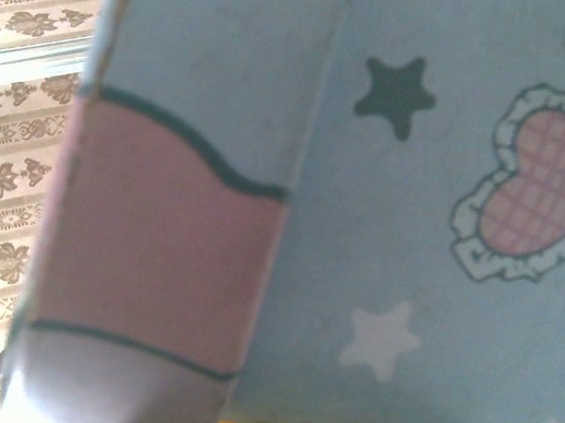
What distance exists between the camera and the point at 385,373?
5.7 centimetres

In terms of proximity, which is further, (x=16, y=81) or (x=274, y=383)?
(x=16, y=81)

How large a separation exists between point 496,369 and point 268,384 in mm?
31

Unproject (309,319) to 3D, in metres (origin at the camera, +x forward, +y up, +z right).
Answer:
(0.055, -0.014, 0.003)

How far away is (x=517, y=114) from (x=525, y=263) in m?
0.02

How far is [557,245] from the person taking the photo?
0.188 ft

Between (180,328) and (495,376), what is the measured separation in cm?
4.3

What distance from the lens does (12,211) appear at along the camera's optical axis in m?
0.68

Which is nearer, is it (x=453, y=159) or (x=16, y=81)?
(x=453, y=159)

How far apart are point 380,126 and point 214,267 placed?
2.6cm

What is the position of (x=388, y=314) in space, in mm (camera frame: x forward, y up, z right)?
(56, -13, 14)

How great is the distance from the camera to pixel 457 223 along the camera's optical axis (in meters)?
0.06

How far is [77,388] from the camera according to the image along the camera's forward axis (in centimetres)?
5.0

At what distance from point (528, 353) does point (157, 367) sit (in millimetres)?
49

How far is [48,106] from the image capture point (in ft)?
2.31

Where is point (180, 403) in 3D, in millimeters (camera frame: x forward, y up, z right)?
(53, -24, -13)

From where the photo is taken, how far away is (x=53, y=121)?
0.70m

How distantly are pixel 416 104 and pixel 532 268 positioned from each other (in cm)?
2.7

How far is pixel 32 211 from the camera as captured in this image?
27.05 inches

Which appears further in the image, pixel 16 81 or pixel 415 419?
pixel 16 81

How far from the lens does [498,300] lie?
0.189 ft
